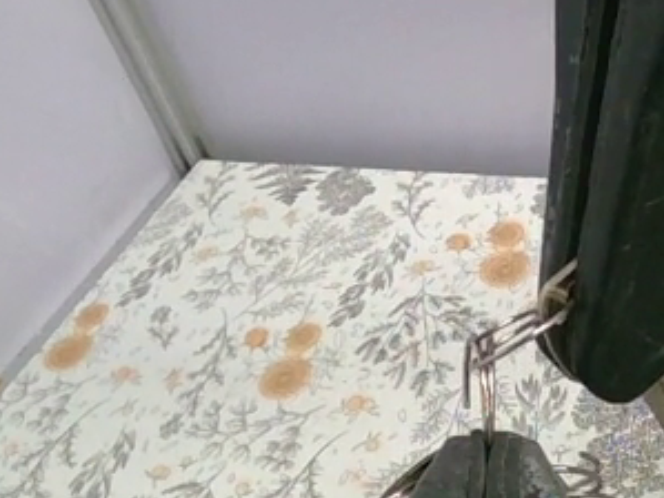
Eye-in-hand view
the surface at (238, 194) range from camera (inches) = 35.7
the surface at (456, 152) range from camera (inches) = 33.2
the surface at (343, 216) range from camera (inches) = 32.6
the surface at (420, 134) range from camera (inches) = 33.4
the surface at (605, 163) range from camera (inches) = 4.9
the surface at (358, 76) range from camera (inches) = 32.9
